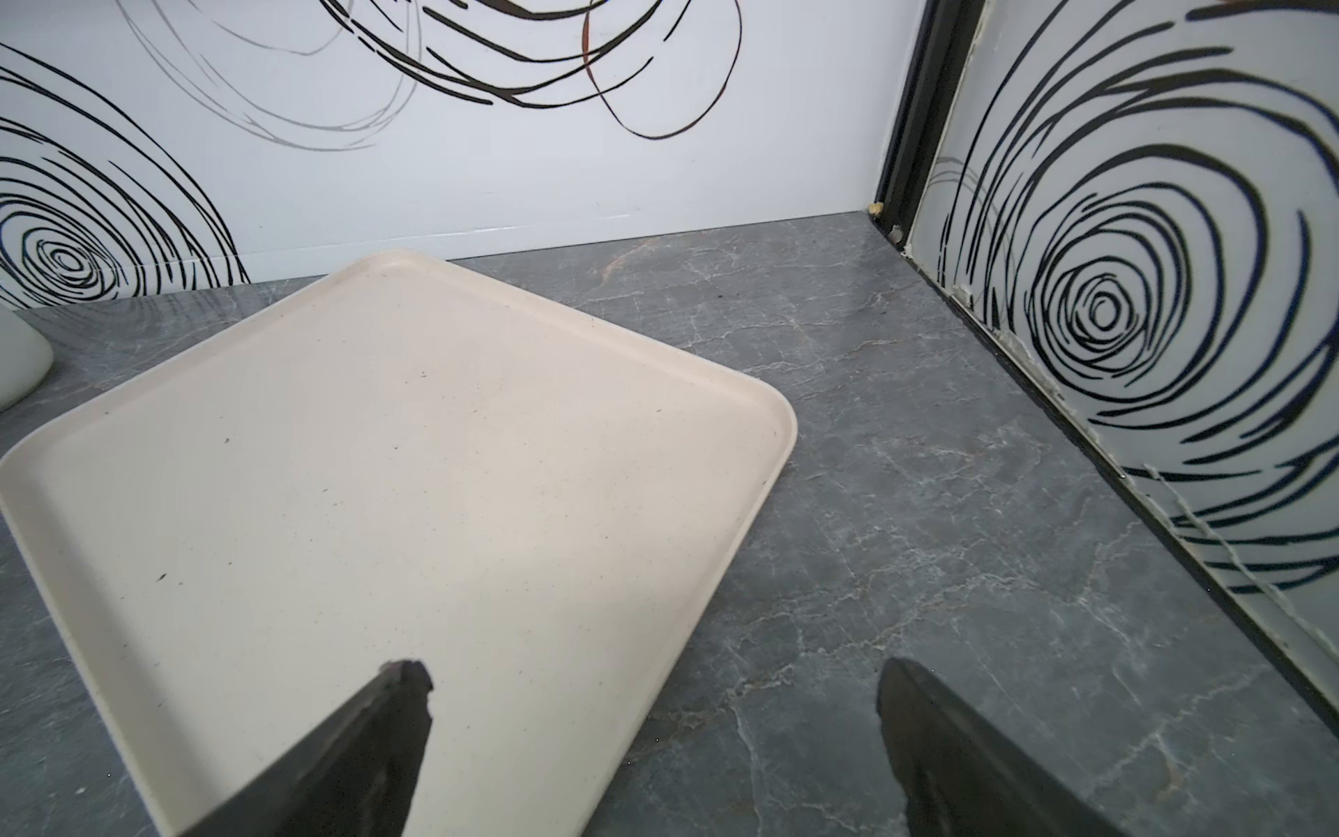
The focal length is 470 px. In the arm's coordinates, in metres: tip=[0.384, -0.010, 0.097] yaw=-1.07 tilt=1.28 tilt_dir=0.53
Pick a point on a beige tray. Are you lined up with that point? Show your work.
Beige tray: at (429, 469)
Spot straight below the gripper: (668, 782)
Error right in the picture ≈ -0.123 m
Error up in the picture ≈ 0.129 m
Picture right, in the arm's axes = (cos(yaw), sin(yaw)) = (cos(-1.07), sin(-1.07)) = (0.480, -0.877)
Picture up, in the arm's axes = (-sin(yaw), cos(yaw)) = (0.877, 0.480)
Move = error right * picture right + error up * picture up = -0.123 * (0.480, -0.877) + 0.129 * (0.877, 0.480) = (0.054, 0.170) m
Target = tip + move = (0.384, -0.010) + (0.054, 0.170) = (0.438, 0.160) m
Distance to move = sqrt(0.054^2 + 0.170^2) = 0.178 m
Lined up (within 0.02 m)? 0.178 >= 0.02, so no
